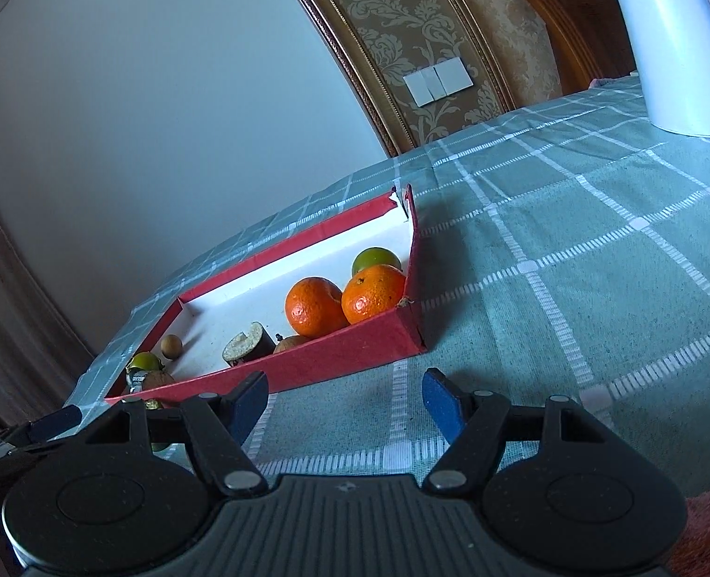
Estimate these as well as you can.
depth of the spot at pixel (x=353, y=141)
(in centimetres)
84.8 cm
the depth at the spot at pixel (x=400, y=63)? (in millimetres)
722 mm
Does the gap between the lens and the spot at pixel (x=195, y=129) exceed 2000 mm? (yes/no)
No
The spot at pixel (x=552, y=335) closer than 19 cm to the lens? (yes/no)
Yes
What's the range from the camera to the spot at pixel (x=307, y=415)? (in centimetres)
18.6 cm
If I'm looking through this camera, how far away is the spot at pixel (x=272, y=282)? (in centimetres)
36.6 cm
